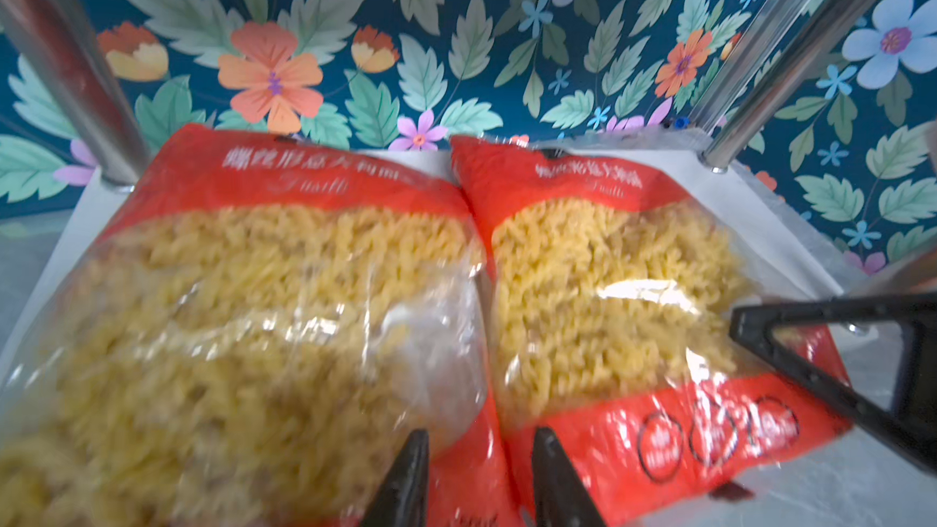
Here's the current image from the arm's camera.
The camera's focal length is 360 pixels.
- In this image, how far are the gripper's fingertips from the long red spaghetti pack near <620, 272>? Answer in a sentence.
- The Euclidean distance from the gripper fingertips to the long red spaghetti pack near <620, 272> is 11.7 centimetres.
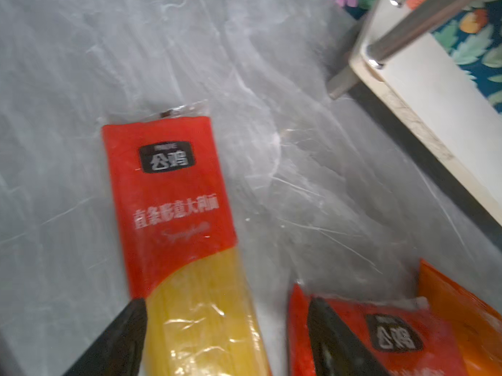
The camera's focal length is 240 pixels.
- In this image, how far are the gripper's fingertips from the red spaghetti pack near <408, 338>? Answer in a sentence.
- The Euclidean distance from the gripper fingertips to the red spaghetti pack near <408, 338> is 19.7 centimetres.
